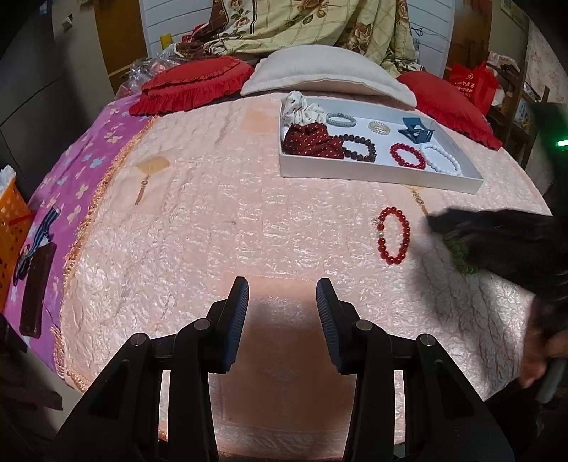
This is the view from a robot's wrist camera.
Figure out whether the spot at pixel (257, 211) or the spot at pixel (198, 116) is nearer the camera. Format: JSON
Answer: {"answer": "spot at pixel (257, 211)"}
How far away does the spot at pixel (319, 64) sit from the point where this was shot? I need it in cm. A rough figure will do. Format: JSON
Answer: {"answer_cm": 39}
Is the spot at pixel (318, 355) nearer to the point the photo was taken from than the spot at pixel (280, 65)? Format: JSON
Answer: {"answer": true}
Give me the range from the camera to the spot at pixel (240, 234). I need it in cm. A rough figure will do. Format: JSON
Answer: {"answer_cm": 22}
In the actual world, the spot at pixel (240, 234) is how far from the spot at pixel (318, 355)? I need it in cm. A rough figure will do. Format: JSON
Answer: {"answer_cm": 13}
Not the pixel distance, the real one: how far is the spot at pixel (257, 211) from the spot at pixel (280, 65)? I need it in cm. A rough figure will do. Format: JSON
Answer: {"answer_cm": 41}
